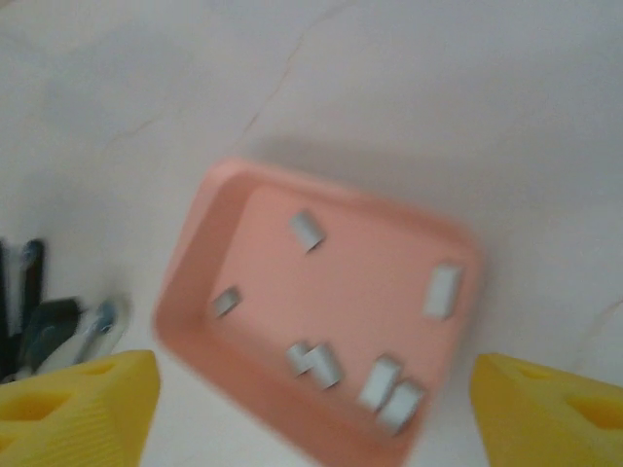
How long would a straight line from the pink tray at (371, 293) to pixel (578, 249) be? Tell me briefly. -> 11 centimetres or so.
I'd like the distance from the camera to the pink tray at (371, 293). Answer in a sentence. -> Its depth is about 22 centimetres.
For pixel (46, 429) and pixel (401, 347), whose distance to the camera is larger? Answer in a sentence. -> Pixel (401, 347) is further.
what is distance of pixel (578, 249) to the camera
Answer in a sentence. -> The camera is 18 centimetres from pixel (578, 249).
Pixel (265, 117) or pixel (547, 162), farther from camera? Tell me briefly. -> Looks like pixel (265, 117).
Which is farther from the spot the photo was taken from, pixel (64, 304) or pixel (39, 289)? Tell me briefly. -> Farther: pixel (39, 289)
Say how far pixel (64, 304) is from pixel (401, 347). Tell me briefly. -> About 26 centimetres.
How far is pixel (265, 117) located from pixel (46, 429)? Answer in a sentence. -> The distance is about 26 centimetres.
